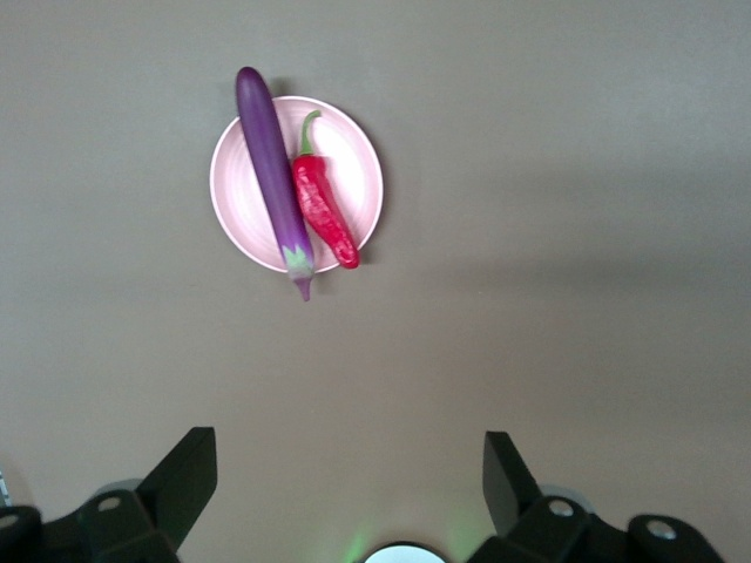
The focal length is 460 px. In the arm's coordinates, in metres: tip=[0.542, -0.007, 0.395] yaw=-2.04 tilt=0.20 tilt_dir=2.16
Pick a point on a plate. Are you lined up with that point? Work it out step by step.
Plate: at (358, 164)
Where the gripper would land: (403, 251)
Offset right in the picture ≈ -0.049 m
Offset up in the picture ≈ 0.102 m
Picture right, in the arm's axes = (cos(yaw), sin(yaw)) = (cos(-2.04), sin(-2.04)) = (-0.452, -0.892)
Picture up, in the arm's axes = (-sin(yaw), cos(yaw)) = (0.892, -0.452)
Move = offset right · picture right + offset up · picture up = -0.049 · (-0.452, -0.892) + 0.102 · (0.892, -0.452) = (0.113, -0.002) m
Target = tip + move = (0.542, -0.007) + (0.113, -0.002) = (0.655, -0.009) m
Distance to move = √(0.113² + (-0.002)²) = 0.113 m
Lined up (within 0.02 m)? 0.113 ≥ 0.02, so no
